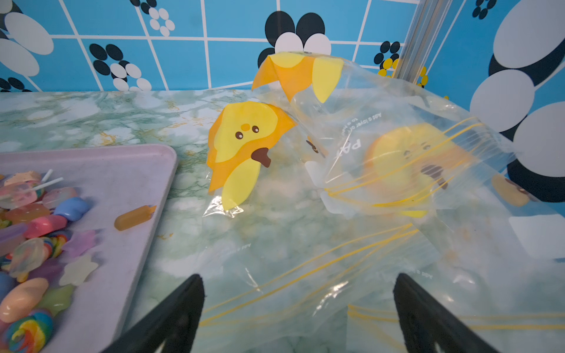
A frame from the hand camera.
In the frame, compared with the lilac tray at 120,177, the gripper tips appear lower.
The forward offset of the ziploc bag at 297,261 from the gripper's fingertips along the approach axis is 0.059 metres.
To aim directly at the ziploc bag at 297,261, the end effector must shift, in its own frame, down.
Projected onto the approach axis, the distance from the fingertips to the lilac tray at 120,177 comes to 0.126 metres.
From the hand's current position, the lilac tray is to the left.
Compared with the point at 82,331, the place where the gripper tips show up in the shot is higher.
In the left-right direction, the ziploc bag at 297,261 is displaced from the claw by 0.002 metres to the right.
